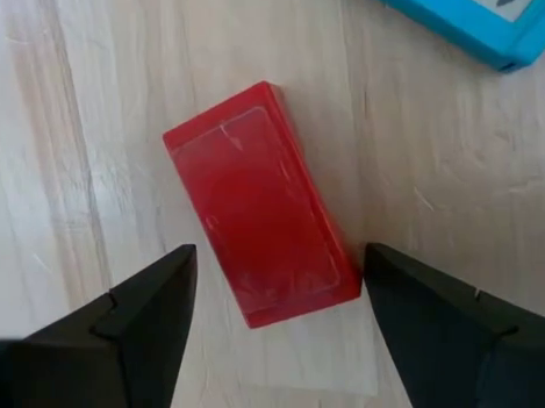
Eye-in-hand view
Tell me how far the end effector's fingertips are from the red plug block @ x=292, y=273. In m, please. Just the number.
Answer:
0.012
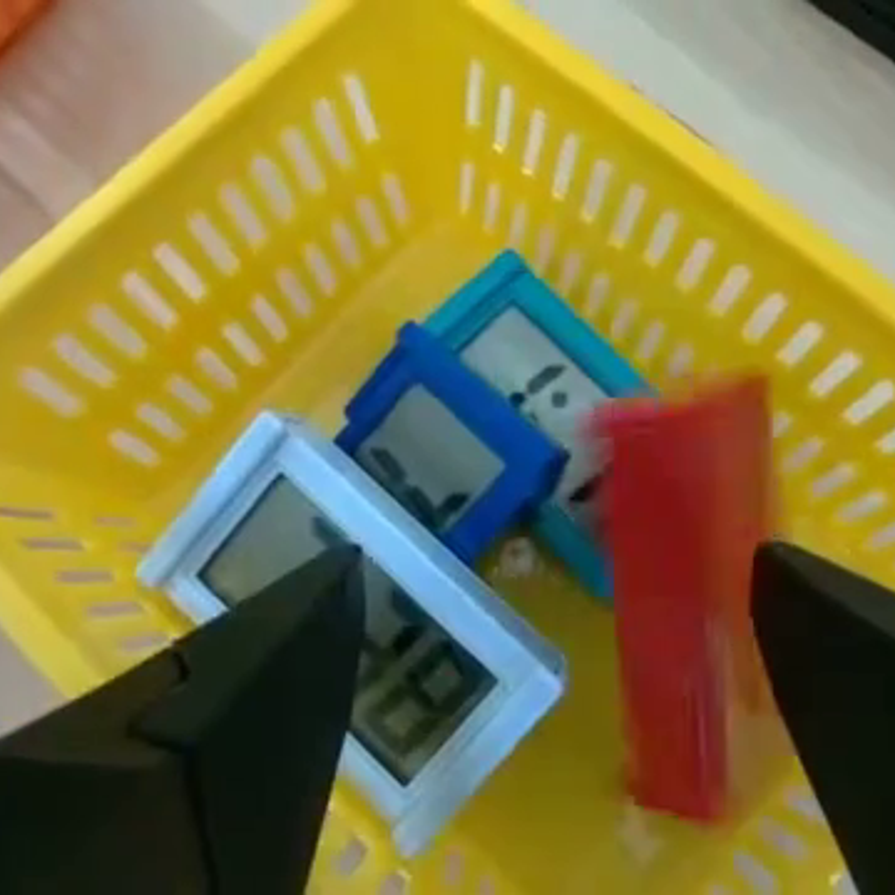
Tell me how far the end effector's fingertips are from the red block @ x=684, y=488. In m, please. Just the number.
Answer:
0.022
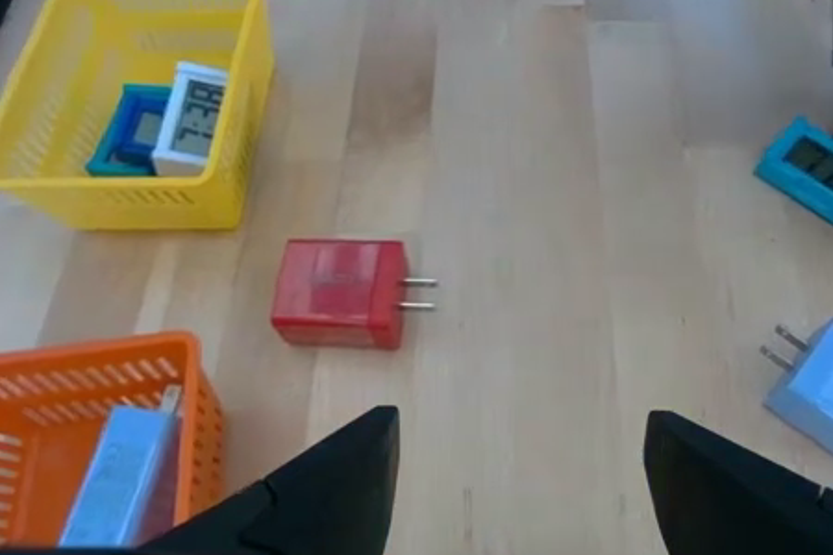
Tell me how far the end effector's fingertips are from the orange bin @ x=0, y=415. In m, please. Just the number.
Answer:
0.251
